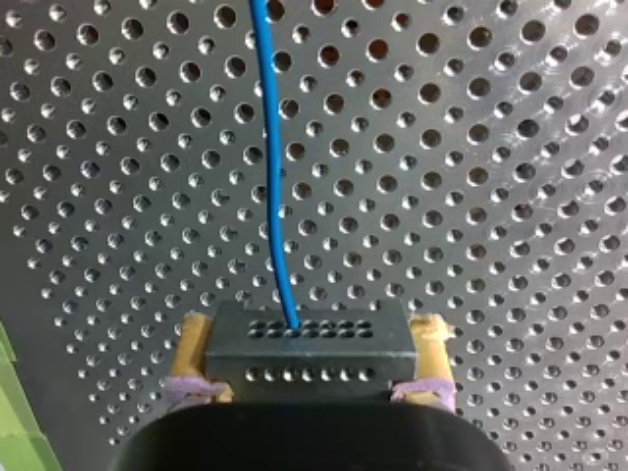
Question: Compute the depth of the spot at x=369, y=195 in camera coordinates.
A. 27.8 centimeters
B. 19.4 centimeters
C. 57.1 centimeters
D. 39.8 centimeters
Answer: A

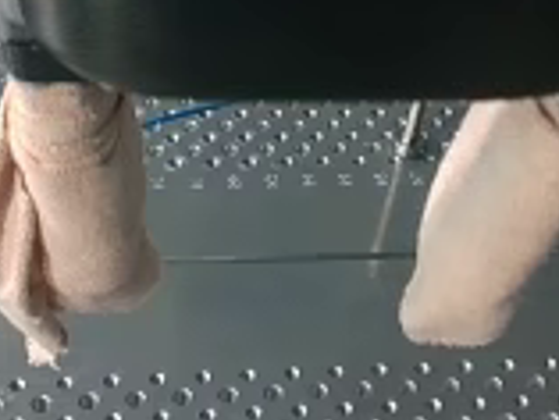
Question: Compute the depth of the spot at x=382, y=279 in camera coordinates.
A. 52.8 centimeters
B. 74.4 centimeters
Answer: A

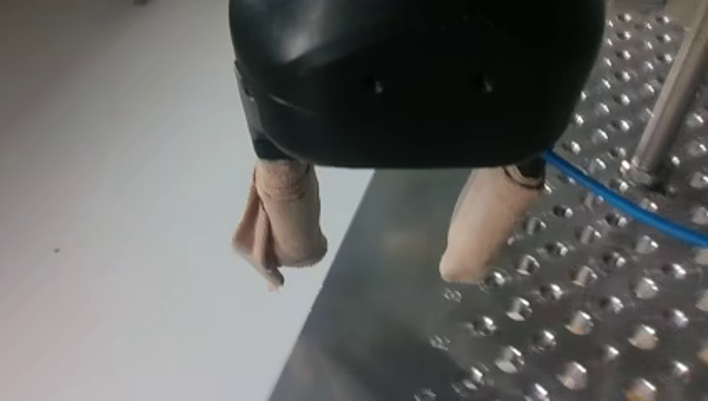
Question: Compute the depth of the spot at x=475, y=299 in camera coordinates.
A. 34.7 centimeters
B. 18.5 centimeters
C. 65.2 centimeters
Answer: B

